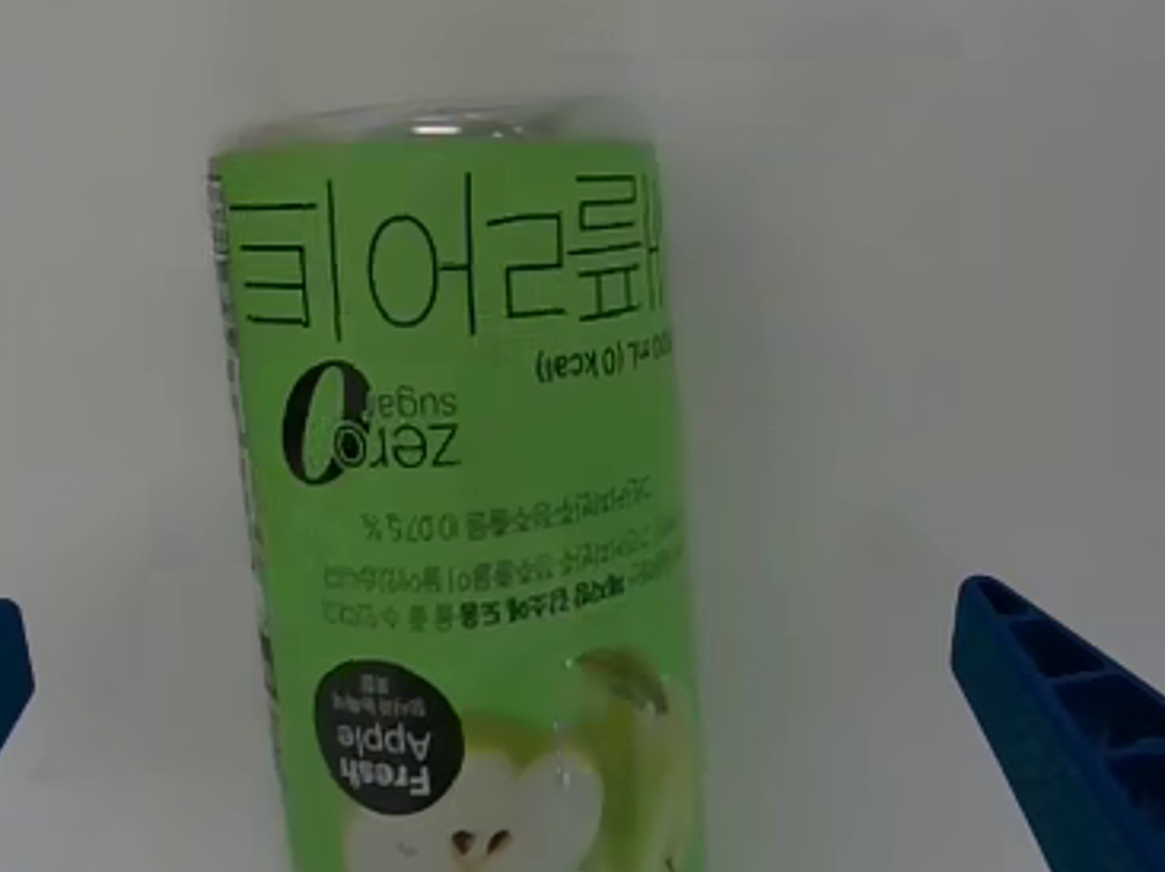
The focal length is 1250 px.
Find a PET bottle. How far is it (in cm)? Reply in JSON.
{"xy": [479, 679], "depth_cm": 15.7}
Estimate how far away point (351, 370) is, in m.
0.153
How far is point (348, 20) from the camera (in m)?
0.214
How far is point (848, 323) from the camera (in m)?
0.192
